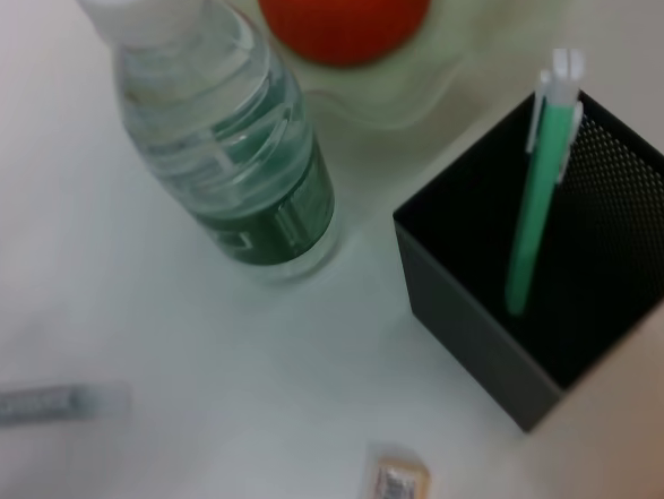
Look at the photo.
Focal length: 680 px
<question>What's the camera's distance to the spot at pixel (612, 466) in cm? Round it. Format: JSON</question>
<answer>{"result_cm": 27}</answer>
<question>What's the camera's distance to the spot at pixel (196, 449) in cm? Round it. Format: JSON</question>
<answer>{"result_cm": 30}</answer>
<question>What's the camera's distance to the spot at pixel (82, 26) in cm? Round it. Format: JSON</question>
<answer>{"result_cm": 39}</answer>
